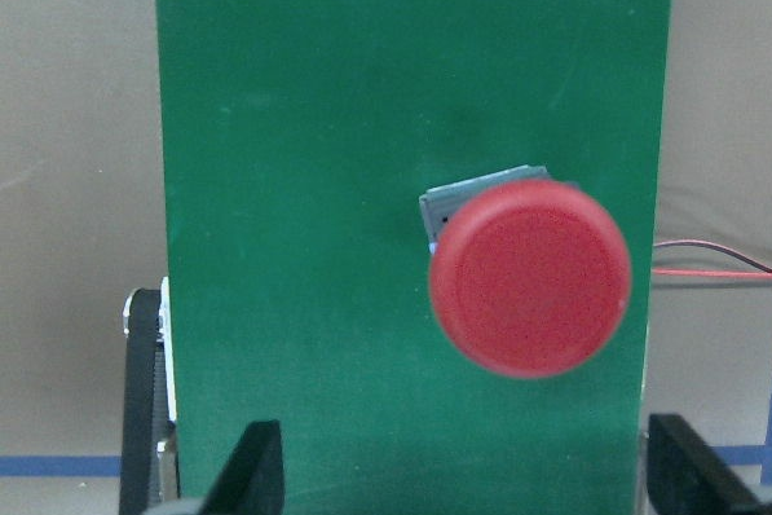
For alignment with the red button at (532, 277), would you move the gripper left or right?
right
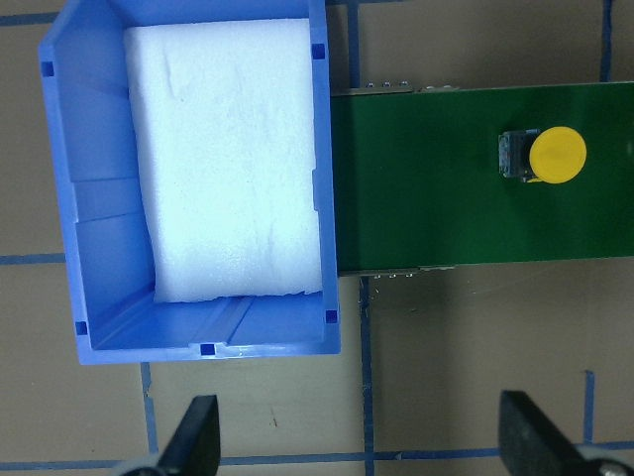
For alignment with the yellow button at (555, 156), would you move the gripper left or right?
right
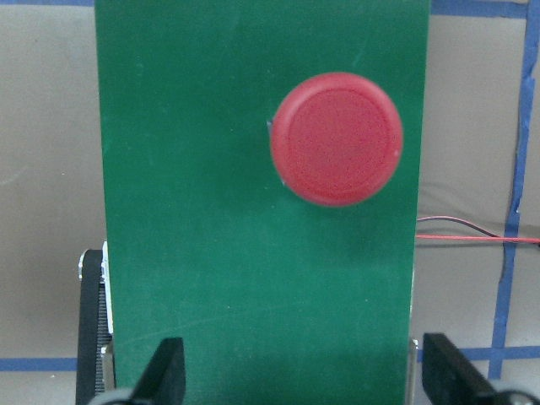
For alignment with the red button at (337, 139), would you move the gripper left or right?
right
